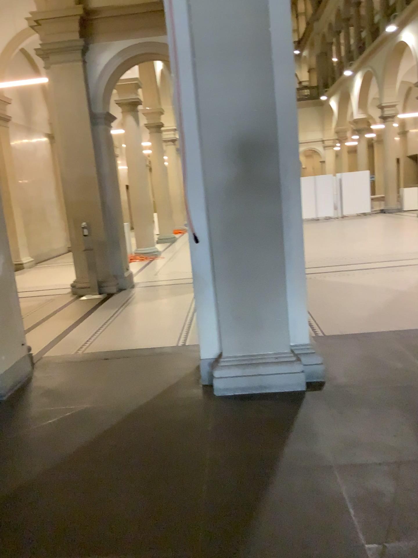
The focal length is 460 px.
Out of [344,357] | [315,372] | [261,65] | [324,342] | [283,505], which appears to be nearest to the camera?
[283,505]

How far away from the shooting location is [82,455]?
2.93m

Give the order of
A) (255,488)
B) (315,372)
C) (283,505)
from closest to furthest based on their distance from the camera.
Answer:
(283,505), (255,488), (315,372)

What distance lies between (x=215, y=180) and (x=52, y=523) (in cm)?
240

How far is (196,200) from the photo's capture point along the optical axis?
3.59 m

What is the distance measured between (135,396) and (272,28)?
2.96 metres

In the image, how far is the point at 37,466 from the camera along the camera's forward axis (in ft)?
9.34

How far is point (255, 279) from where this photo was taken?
11.7 feet

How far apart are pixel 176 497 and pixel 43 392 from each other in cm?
199

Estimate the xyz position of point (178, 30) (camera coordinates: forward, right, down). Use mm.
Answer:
(3432, -219, -1793)

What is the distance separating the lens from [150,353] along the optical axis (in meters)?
4.73

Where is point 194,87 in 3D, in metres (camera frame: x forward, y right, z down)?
(3.43, -0.11, -1.37)

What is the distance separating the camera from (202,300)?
148 inches

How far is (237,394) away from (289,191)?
1.61m

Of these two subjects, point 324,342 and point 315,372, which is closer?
point 315,372

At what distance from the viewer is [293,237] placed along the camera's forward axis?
3672mm

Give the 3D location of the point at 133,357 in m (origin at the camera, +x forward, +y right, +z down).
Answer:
(4.67, -0.76, 0.85)

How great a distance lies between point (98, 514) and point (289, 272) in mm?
2160

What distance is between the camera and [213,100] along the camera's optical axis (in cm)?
337

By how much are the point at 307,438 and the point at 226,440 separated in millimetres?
506

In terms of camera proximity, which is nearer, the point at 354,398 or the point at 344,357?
the point at 354,398

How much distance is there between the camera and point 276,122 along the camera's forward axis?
11.3 ft

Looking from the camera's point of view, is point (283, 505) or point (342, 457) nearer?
point (283, 505)
